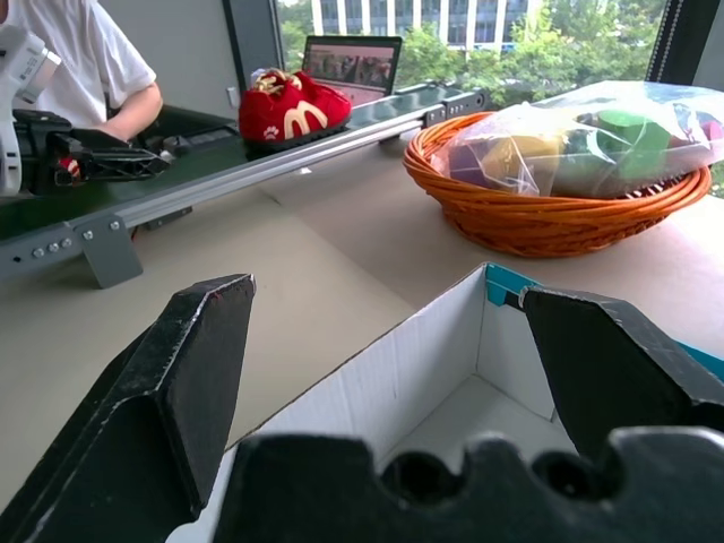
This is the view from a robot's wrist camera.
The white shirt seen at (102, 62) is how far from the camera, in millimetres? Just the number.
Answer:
880
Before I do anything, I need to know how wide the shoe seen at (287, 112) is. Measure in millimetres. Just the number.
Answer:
95
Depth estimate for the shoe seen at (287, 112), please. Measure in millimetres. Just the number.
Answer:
529
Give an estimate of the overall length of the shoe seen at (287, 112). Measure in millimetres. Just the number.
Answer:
145
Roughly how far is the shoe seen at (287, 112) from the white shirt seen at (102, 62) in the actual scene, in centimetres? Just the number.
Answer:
59.9
